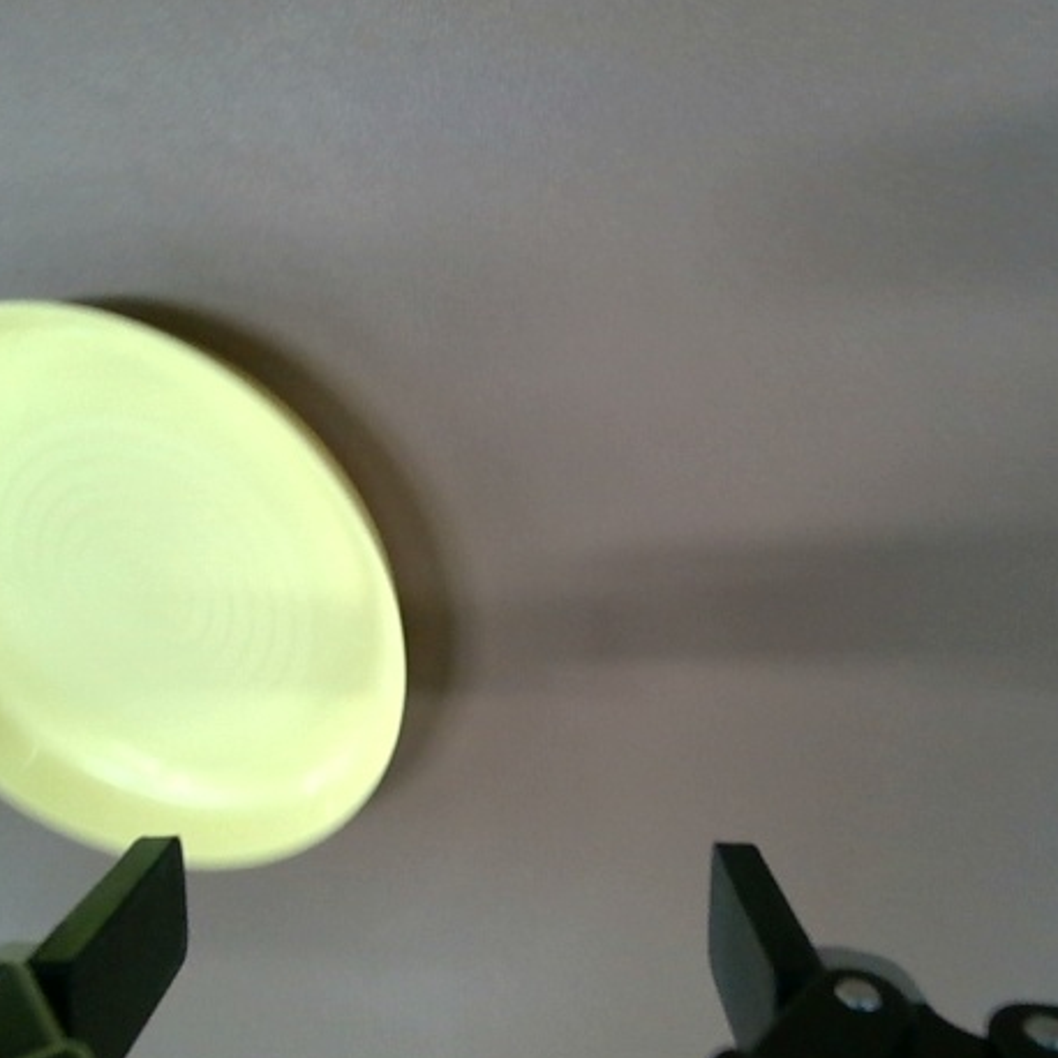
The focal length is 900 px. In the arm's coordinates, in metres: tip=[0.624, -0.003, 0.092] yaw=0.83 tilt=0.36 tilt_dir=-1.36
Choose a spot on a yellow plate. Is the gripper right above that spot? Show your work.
Yellow plate: at (112, 571)
Spot straight below the gripper: (548, 617)
Error right in the picture ≈ -0.134 m
Error up in the picture ≈ 0.005 m
Picture right, in the arm's axes = (cos(yaw), sin(yaw)) = (cos(0.83), sin(0.83)) = (0.675, 0.738)
Picture up, in the arm's axes = (-sin(yaw), cos(yaw)) = (-0.738, 0.675)
Move = error right × picture right + error up × picture up = -0.134 × (0.675, 0.738) + 0.005 × (-0.738, 0.675) = (-0.094, -0.096) m
Target = tip + move = (0.624, -0.003) + (-0.094, -0.096) = (0.530, -0.099) m
Length of the move = √((-0.094)² + (-0.096)²) = 0.134 m
Lined up (within 0.02 m)? 0.134 ≥ 0.02, so no
